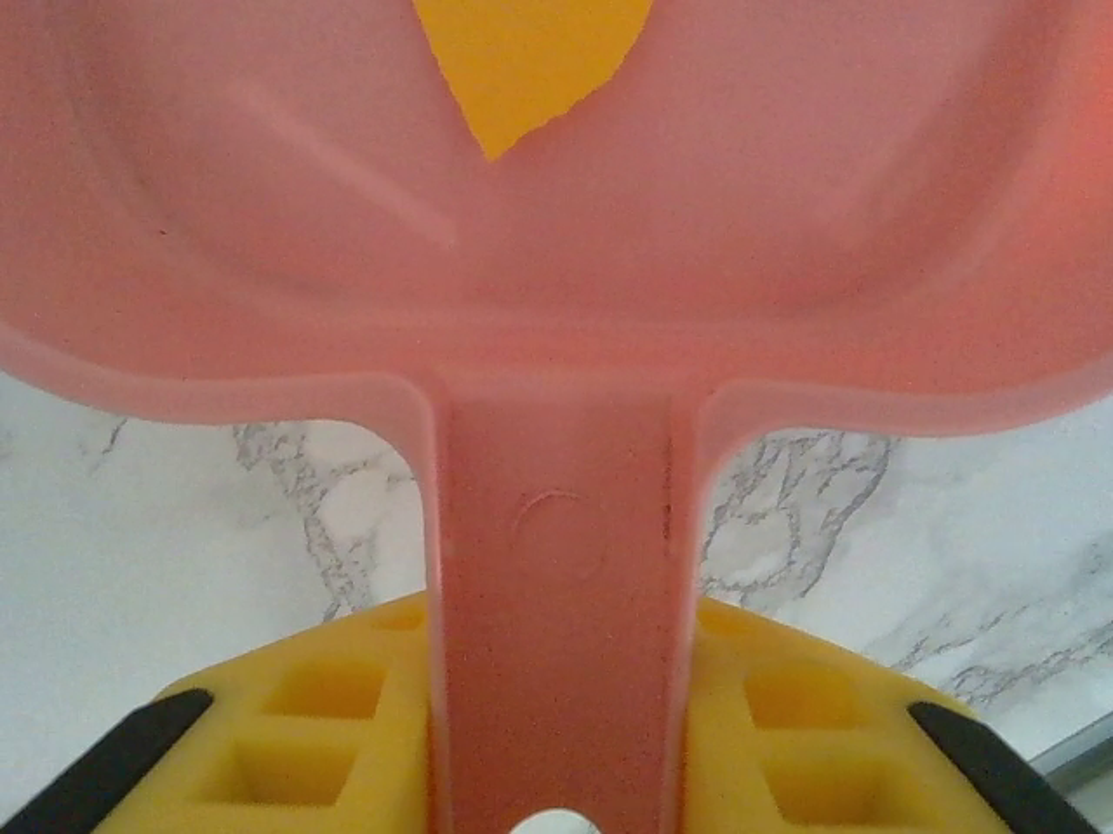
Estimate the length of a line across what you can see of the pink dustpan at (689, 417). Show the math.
Actual size: about 8.2 cm
Endpoints: (146, 417), (1047, 417)
Size in pixels = 1047 - 146 = 901 px
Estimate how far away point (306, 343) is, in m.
0.084
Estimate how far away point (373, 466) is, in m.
0.123
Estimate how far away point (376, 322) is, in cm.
9.1
